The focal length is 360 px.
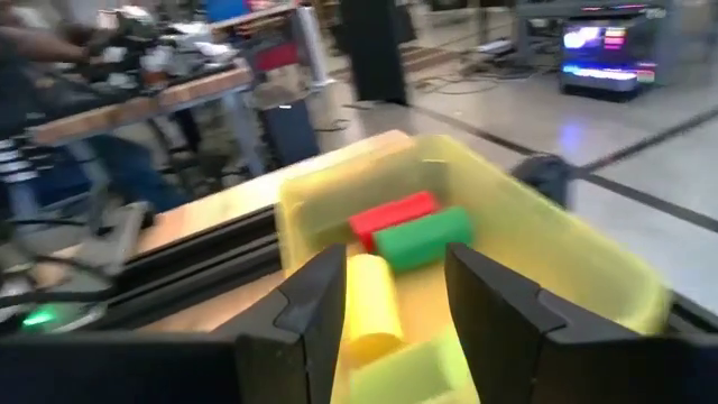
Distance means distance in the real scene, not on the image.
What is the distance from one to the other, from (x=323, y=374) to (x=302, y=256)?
144mm

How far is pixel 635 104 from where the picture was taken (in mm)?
2213

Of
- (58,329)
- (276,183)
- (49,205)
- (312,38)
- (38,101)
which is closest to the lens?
(58,329)

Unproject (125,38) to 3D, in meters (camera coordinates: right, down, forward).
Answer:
(-0.844, -0.585, 1.307)

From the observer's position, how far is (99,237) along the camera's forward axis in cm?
35.2

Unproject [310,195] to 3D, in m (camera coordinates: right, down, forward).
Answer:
(-0.034, -0.003, 0.263)

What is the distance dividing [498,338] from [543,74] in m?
3.539

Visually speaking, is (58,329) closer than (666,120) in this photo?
Yes

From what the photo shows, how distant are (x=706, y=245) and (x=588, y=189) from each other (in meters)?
0.470

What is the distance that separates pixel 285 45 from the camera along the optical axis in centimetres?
368.1

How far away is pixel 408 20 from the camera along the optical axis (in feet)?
16.115

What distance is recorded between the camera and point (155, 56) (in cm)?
144.6

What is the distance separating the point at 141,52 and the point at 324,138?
1557 millimetres

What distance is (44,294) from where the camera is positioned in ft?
0.858

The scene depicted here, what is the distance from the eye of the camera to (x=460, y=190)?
25.5cm

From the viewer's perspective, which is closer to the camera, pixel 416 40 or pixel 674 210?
pixel 674 210

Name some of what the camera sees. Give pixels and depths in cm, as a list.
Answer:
- green block (421, 238): 23.4 cm
- yellow block (373, 305): 18.9 cm
- yellow bin (561, 253): 16.5 cm
- red block (392, 216): 26.0 cm

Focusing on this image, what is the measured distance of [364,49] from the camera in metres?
3.154
